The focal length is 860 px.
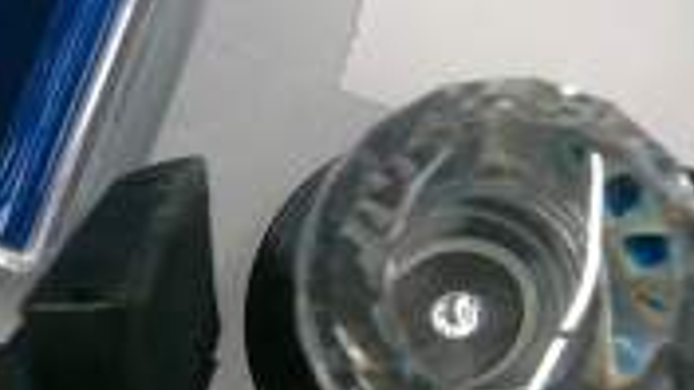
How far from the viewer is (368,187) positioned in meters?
0.065

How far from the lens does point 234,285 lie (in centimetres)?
13.1

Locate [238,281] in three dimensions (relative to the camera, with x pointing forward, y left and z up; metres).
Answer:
(0.132, 0.017, -0.013)

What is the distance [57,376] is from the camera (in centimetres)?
7.5

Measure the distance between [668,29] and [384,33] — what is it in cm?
4.8

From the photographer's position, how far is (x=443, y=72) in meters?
0.143

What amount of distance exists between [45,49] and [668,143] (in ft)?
0.324

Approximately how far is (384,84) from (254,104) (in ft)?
0.070

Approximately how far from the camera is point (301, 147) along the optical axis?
0.458 feet

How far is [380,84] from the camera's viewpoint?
14.2 cm

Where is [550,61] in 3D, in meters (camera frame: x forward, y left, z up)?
(0.145, -0.034, 0.022)

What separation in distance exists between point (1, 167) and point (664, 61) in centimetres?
10.6

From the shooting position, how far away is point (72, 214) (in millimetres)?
129

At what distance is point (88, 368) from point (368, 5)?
0.088m

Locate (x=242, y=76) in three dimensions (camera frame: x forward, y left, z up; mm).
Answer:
(141, 17, 19)

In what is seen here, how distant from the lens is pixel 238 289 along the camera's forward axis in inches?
5.17

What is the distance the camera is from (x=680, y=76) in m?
0.145
